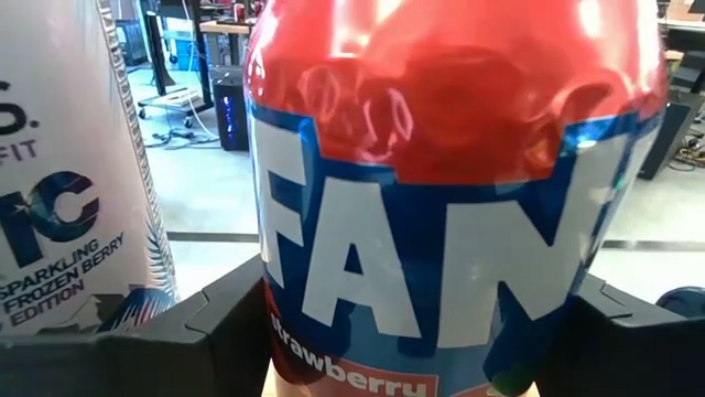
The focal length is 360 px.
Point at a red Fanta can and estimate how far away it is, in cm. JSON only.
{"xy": [452, 189], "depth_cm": 4.9}
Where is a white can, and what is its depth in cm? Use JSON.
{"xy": [66, 165], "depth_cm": 6.0}
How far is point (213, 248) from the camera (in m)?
1.78
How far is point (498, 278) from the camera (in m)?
0.05
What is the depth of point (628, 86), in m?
0.05
